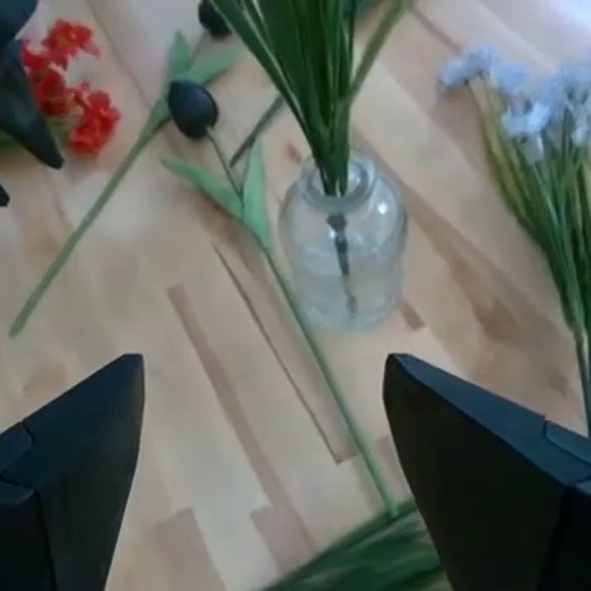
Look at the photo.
the dark tulip at pixel (191, 100) observed depth (millimetres) = 394
